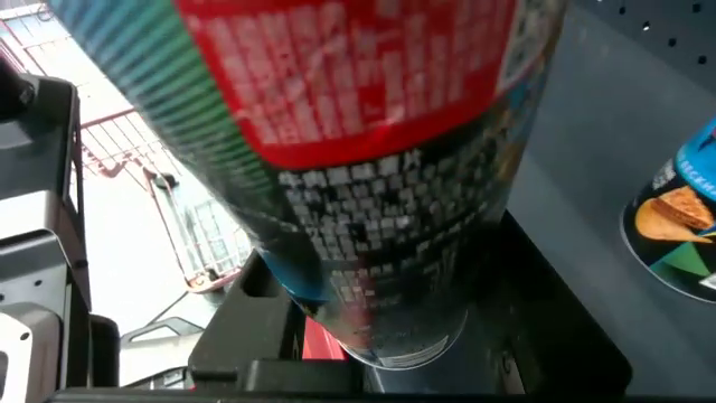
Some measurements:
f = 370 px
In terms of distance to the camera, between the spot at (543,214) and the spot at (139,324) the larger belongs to the spot at (139,324).
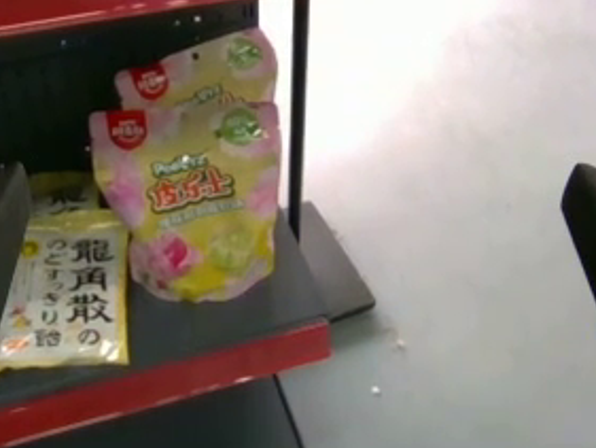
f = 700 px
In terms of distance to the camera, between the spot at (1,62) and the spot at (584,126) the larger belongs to the spot at (584,126).
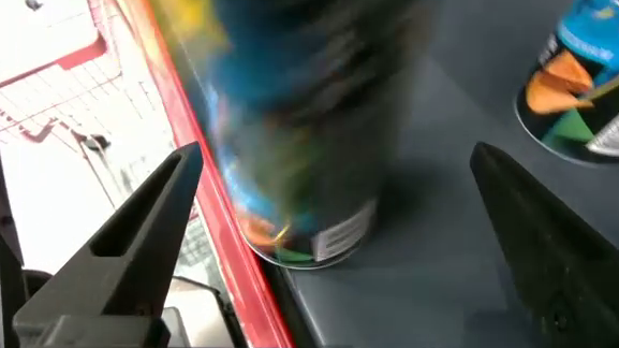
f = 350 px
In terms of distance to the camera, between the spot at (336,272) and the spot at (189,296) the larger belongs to the spot at (189,296).
